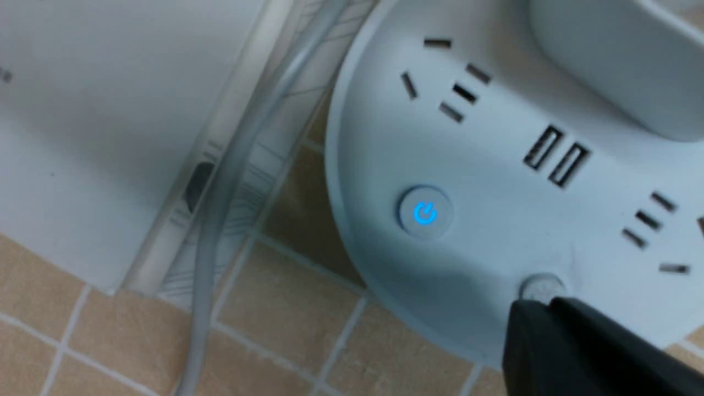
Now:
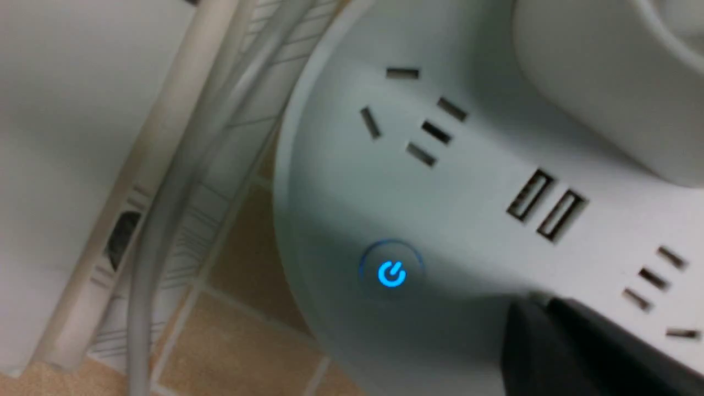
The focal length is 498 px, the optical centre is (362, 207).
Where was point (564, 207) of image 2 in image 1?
[571, 158]
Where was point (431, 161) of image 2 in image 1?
[459, 118]
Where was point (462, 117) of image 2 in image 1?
[486, 81]
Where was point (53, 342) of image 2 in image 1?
[139, 271]
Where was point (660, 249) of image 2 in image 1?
[653, 195]
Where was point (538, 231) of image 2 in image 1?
[549, 178]
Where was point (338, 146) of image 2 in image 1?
[382, 105]
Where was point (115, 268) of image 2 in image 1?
[191, 211]
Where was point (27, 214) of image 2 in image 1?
[125, 160]
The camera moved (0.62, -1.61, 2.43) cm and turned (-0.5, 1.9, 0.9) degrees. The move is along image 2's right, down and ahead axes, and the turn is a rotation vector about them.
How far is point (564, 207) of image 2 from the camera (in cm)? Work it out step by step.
Match in image 1: (571, 158)
Lens distortion: small
With the camera's turn undone = (571, 158) rotated by (0.5, -1.9, -0.9) degrees = (551, 151)
Parallax in y = 151 - 207 = -56 px
Pixels from centre = 151 - 207 = -56 px
Depth = (focal length * move down - pixels from centre * move ahead) / parallax = (498 * (-1.61) - (-56) * 2.43) / (-56) = (-801.78 - (-136.08)) / (-56) = -665.7 / (-56) = 11.9 cm
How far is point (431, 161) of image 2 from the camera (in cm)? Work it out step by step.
Match in image 1: (459, 118)
Lens distortion: small
With the camera's turn undone = (459, 118) rotated by (0.5, -1.9, -0.9) degrees = (441, 113)
Parallax in y = 113 - 161 = -48 px
Pixels from centre = 113 - 207 = -94 px
Depth = (focal length * move down - pixels from centre * move ahead) / parallax = (498 * (-1.61) - (-94) * 2.43) / (-48) = (-801.78 - (-228.42)) / (-48) = -573.36 / (-48) = 11.9 cm
